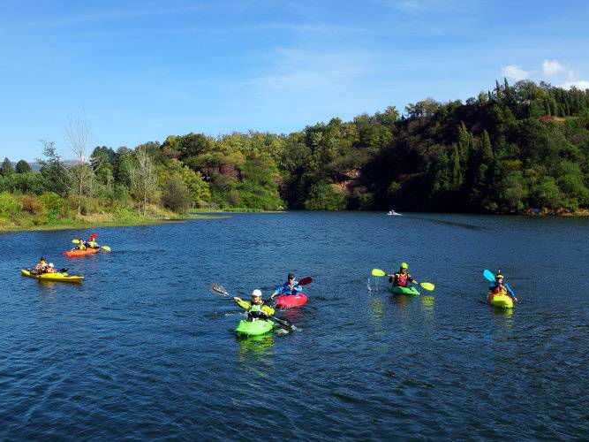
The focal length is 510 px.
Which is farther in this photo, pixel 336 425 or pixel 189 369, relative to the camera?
pixel 189 369

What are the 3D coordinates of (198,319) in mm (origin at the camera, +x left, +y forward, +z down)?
(4161, 21953, 4259)

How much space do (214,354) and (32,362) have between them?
588 cm

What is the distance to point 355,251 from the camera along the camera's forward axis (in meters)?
45.7

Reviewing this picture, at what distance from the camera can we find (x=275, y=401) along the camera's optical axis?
13885mm

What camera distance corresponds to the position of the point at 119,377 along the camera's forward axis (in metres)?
15.4

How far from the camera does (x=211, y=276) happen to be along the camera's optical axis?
32.5m

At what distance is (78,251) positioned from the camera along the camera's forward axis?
40462 millimetres

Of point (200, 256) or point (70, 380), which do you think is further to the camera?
point (200, 256)

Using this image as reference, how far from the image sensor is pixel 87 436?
1198 cm

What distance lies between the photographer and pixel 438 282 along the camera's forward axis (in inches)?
1208

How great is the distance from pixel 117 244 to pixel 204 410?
128ft

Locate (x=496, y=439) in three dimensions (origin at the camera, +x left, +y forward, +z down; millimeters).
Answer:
(-4712, 11920, 5096)

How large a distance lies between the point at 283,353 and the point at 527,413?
7.84 metres

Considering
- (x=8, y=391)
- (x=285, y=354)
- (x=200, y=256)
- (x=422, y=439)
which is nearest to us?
(x=422, y=439)

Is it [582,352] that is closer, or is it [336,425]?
[336,425]

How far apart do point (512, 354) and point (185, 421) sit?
11375 mm

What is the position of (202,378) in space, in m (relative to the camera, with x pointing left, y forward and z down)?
(2.78, 15.36, 4.77)

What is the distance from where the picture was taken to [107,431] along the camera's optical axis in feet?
40.0

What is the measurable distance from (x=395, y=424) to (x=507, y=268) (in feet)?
86.6

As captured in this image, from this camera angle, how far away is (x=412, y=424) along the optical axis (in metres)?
12.6

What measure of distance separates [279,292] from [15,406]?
12.8 metres

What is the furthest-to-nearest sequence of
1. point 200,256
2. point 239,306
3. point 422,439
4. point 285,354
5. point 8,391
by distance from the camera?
point 200,256
point 239,306
point 285,354
point 8,391
point 422,439
